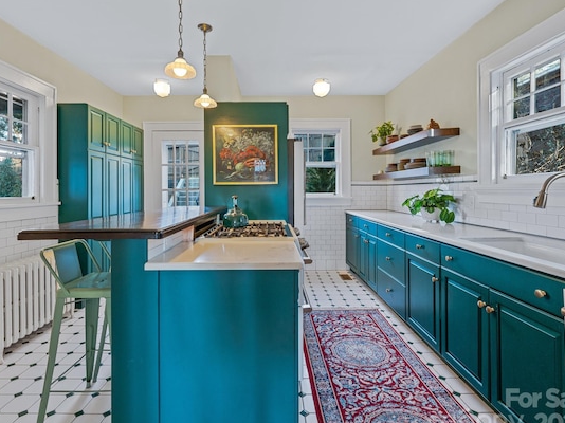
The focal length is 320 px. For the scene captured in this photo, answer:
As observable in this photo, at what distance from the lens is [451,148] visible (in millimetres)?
3320

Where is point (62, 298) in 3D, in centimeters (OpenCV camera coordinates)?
(-117, 46, 171)

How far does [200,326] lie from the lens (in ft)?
4.93

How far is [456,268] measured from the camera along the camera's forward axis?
2.05 m

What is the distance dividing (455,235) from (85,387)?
8.76ft

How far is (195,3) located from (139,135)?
2748 millimetres

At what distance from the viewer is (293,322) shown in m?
1.52

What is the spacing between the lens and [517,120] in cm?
245

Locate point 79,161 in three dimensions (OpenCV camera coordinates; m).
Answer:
(-2.15, -0.54, 3.36)

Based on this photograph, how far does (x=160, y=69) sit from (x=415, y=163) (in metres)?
3.19

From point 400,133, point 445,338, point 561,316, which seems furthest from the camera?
point 400,133

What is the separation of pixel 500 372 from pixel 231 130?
2967 millimetres

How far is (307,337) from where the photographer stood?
9.00 ft

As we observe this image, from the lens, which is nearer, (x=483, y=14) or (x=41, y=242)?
(x=483, y=14)

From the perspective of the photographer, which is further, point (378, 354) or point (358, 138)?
point (358, 138)

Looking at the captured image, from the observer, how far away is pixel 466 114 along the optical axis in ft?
9.97

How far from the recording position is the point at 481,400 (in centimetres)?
195

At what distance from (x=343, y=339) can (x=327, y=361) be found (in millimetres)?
355

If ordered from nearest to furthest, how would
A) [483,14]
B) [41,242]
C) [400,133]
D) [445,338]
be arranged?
[445,338]
[483,14]
[41,242]
[400,133]

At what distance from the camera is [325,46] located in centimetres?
320

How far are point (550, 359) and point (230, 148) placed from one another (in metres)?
2.98

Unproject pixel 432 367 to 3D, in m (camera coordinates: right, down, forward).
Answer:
(1.03, 1.07, 2.30)

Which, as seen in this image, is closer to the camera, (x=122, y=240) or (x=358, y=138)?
(x=122, y=240)
